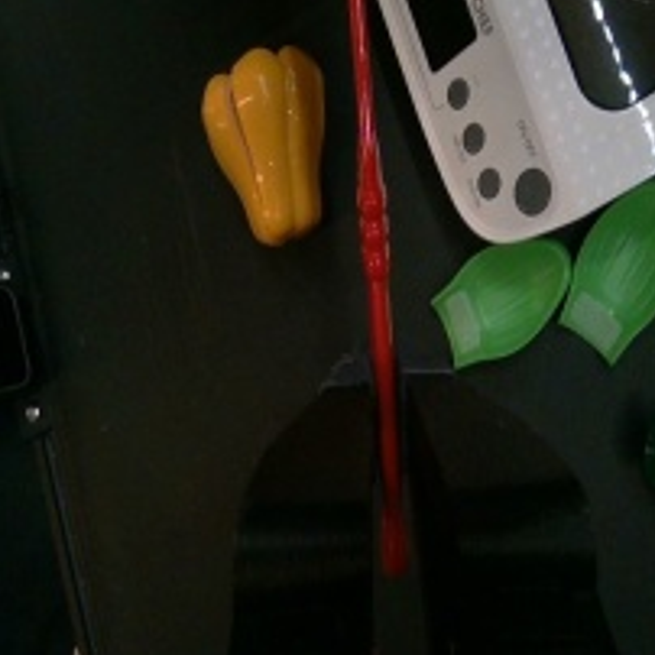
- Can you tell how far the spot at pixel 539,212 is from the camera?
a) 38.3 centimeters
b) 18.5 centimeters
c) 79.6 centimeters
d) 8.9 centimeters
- b
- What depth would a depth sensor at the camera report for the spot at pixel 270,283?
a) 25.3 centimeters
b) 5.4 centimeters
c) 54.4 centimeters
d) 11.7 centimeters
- a
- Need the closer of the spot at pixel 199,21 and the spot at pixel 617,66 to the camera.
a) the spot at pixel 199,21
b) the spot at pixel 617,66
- b
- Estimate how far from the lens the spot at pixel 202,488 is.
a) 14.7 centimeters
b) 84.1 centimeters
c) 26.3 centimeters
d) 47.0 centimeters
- c
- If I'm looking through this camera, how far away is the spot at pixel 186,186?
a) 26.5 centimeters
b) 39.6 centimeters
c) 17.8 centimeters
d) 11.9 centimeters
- a
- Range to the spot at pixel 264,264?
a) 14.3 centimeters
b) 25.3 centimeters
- b
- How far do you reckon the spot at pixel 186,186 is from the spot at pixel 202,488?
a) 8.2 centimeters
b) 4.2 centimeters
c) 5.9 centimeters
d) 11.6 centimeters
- d
